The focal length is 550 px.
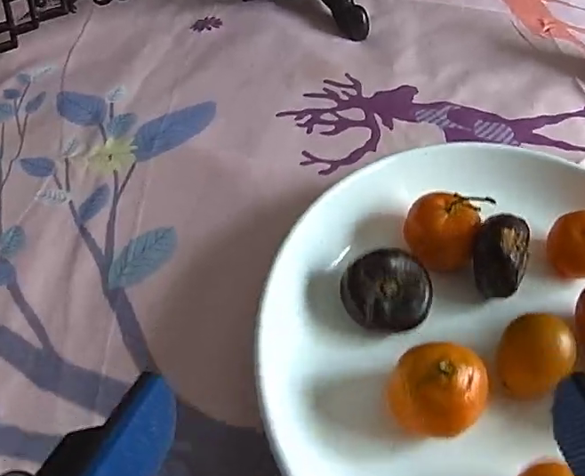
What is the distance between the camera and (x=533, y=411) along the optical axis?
0.22 metres

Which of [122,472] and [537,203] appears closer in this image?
[122,472]

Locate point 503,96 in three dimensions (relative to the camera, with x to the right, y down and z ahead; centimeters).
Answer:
(15.8, -10.8, 38.3)

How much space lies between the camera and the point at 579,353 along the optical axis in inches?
9.10

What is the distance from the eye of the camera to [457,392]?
0.640 feet

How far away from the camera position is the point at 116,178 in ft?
1.02

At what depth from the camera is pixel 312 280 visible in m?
0.24

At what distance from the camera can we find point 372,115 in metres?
0.35

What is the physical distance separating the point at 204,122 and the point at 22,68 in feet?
0.57

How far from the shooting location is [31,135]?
33.5 cm

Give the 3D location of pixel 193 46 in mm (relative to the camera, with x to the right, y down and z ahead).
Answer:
(-80, -148, 405)

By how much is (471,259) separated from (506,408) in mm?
73

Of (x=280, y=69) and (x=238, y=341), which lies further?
(x=280, y=69)

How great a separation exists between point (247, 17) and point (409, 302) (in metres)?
0.31

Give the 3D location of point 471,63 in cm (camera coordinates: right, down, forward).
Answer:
(14.3, -14.2, 41.0)

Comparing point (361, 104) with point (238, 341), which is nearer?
point (238, 341)

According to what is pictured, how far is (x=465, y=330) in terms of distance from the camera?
251 millimetres

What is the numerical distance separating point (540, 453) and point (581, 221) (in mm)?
124

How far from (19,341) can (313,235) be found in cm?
15.6

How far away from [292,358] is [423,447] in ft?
0.22

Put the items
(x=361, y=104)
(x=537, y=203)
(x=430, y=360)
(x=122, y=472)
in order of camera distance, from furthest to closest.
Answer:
(x=361, y=104)
(x=537, y=203)
(x=430, y=360)
(x=122, y=472)

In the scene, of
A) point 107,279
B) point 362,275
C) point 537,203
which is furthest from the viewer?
point 537,203

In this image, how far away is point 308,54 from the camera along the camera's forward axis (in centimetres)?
40.3
